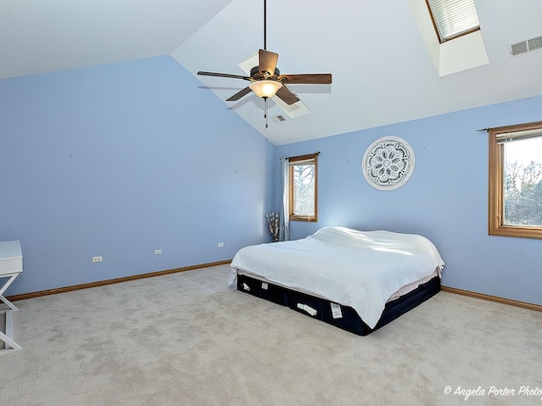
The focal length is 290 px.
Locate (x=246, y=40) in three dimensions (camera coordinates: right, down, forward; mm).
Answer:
(-345, -2275, 4127)

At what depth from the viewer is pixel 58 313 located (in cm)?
333

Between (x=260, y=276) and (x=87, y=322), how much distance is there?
1.88m

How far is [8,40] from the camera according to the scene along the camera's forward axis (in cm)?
282

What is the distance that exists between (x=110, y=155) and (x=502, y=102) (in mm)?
5388

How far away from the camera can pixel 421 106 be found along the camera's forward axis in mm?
4148

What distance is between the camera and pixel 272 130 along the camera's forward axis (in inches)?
244

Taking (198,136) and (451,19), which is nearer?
(451,19)

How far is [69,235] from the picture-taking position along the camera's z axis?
4164mm

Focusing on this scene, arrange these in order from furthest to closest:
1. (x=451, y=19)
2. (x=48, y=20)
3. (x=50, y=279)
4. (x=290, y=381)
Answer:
1. (x=50, y=279)
2. (x=451, y=19)
3. (x=48, y=20)
4. (x=290, y=381)

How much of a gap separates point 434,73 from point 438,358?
3.21m

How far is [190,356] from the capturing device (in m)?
2.38

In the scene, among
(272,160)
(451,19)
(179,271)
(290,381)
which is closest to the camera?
(290,381)

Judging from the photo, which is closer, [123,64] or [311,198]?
[123,64]

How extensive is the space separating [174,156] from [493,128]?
186 inches

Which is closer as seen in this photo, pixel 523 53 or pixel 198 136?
pixel 523 53

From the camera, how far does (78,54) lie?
3678 mm

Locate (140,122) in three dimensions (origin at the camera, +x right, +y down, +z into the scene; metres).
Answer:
(-2.09, -1.30, 4.78)

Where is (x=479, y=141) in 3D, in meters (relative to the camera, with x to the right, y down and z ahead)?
(2.72, -0.81, 3.77)

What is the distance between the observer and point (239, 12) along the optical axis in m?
3.74

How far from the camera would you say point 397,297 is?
3.03 metres

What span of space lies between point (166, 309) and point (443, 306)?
3.26 meters

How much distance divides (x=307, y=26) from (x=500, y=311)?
4043mm
